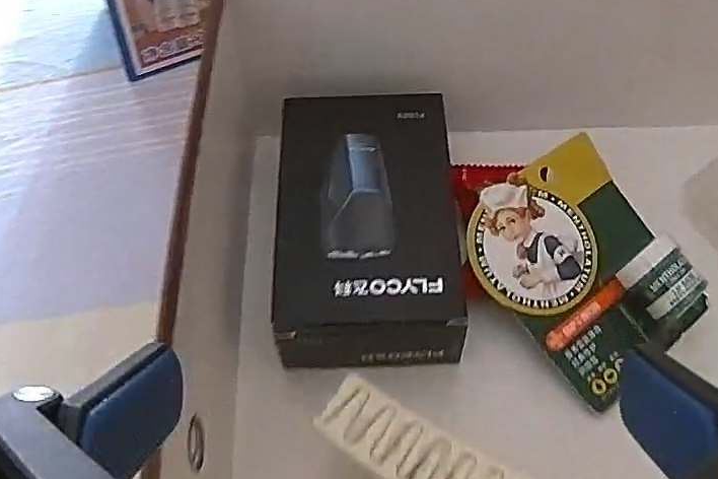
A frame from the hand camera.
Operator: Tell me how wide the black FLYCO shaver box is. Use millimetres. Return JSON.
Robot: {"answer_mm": 76}
